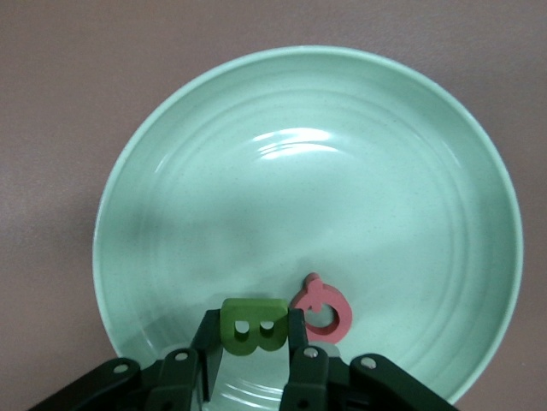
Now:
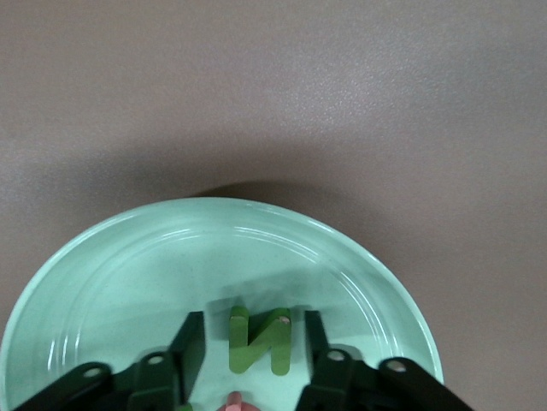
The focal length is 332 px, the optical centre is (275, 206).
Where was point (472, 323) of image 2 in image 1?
[529, 178]
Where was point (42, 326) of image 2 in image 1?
[127, 211]
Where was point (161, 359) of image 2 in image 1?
on the gripper
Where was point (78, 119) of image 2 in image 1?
[148, 12]
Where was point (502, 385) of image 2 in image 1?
out of view
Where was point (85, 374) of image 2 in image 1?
on the gripper
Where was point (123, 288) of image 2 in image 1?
[199, 175]
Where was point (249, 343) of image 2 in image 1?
moved
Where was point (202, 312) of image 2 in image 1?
on the gripper
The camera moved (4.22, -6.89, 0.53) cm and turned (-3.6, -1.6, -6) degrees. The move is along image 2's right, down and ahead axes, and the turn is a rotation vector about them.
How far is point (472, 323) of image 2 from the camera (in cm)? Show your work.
Same point in image 1: (529, 178)
Lens distortion: small
Corrected for the turn = (529, 178) rotated by (3.6, 1.6, 6) degrees = (548, 184)
Disparity in y = 184 - 323 = -139 px
Pixels from centre = 184 - 206 = -22 px
Depth = (focal length · move down - pixels from centre · move ahead) / disparity = (332 · (-6.89) - (-22) · 0.53) / (-139) = (-2287.48 - (-11.66)) / (-139) = -2275.82 / (-139) = 16.4 cm
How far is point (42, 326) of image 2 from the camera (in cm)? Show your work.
Same point in image 1: (127, 211)
Lens distortion: small
Corrected for the turn = (127, 211) rotated by (3.6, 1.6, 6) degrees = (139, 175)
Disparity in y = 175 - 326 = -151 px
Pixels from centre = 175 - 206 = -31 px
Depth = (focal length · move down - pixels from centre · move ahead) / disparity = (332 · (-6.89) - (-31) · 0.53) / (-151) = (-2287.48 - (-16.43)) / (-151) = -2271.05 / (-151) = 15.0 cm
